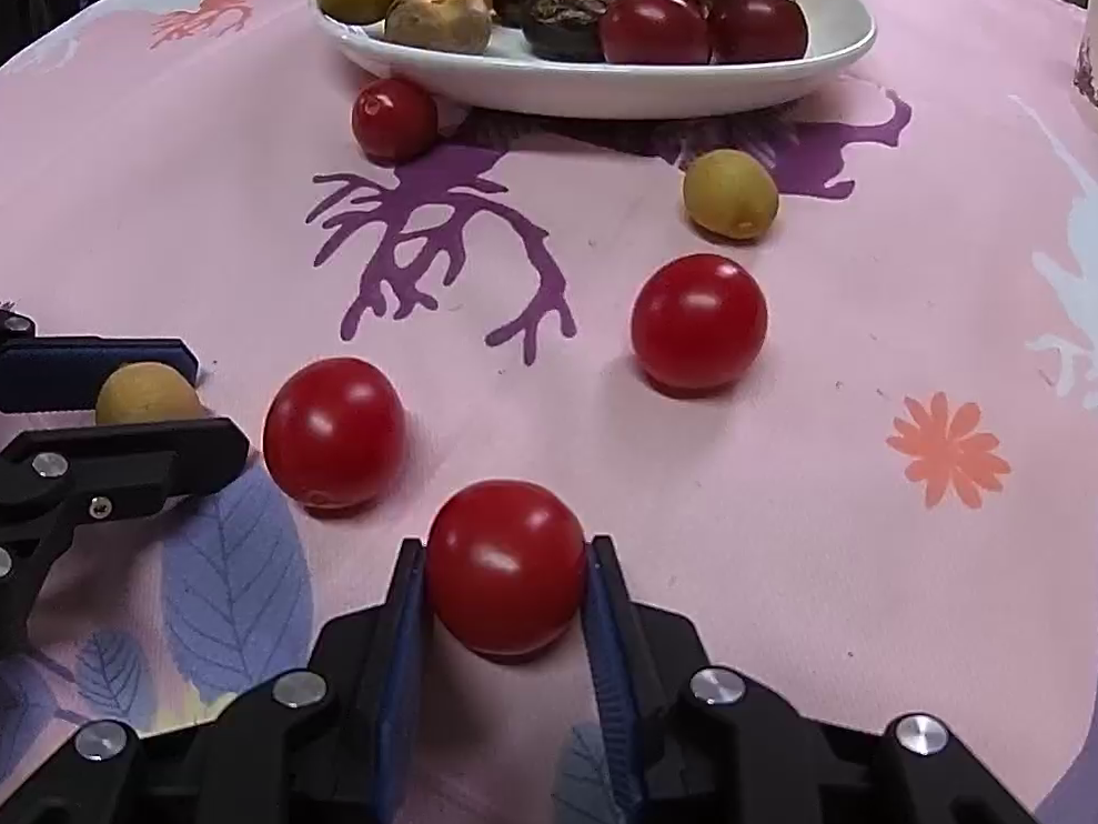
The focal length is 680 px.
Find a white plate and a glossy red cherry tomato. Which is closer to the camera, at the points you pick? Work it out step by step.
White plate: pixel (510, 79), depth ≈ 19.6 cm
Glossy red cherry tomato: pixel (701, 310), depth ≈ 14.2 cm
Depths: 14.2 < 19.6
Closer: glossy red cherry tomato
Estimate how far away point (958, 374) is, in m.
0.152
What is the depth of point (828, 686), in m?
0.109
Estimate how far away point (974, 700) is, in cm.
10.2
